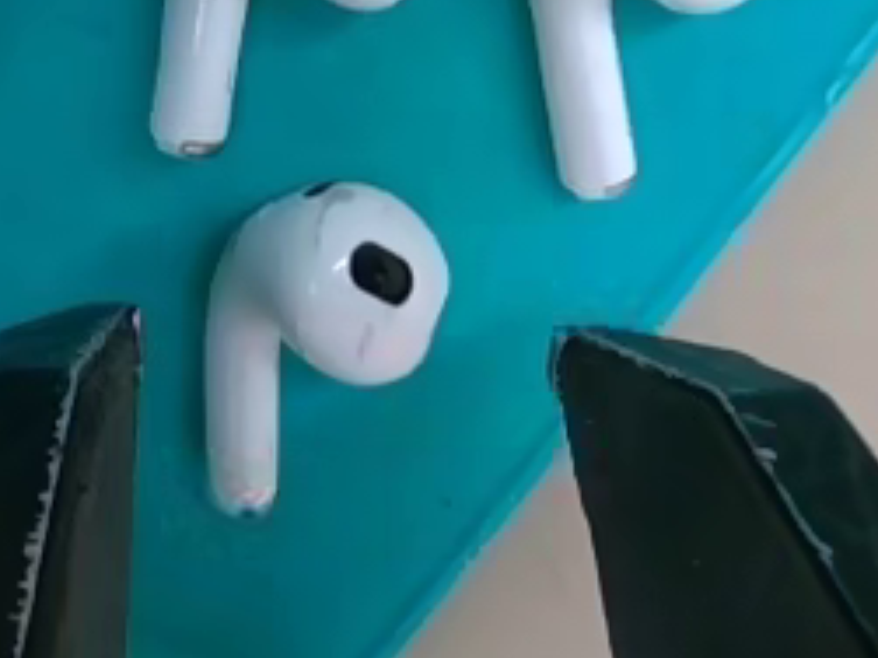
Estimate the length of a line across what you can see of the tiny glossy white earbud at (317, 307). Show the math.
True size ~ 2.5 cm
Edge pixels: (207, 412), (415, 214)
Apparent size = sqrt((415 - 207)**2 + (412 - 214)**2) = 287 px
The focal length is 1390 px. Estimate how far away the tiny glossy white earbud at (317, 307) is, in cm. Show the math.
Distance = focal length * true size / apparent size = 1390 * 2.5 / 287 = 12.1 cm
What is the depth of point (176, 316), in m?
0.123
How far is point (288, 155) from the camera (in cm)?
11.9
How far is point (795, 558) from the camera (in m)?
0.070
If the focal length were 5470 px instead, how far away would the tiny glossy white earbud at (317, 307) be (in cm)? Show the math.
Distance = focal length * true size / apparent size = 5470 * 2.5 / 287 = 47.6 cm
